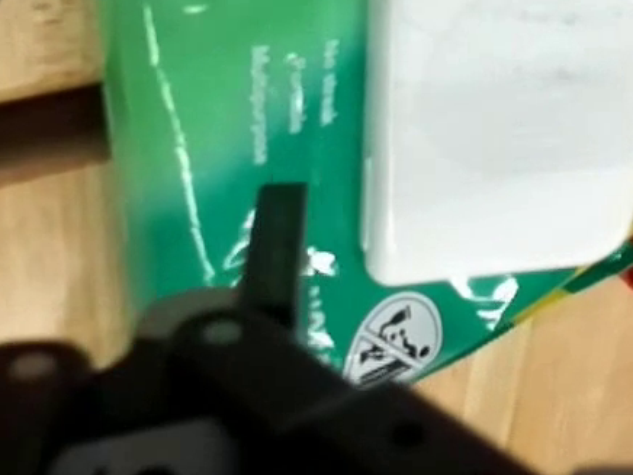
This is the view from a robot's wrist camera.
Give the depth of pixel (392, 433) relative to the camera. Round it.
Approx. 10 centimeters.

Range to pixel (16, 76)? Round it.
Approx. 22 centimeters.

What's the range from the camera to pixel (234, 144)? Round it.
Approx. 21 centimeters.

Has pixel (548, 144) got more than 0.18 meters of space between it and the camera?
Yes.

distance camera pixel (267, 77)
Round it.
Approx. 20 centimeters.

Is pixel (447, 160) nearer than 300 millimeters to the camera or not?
Yes.

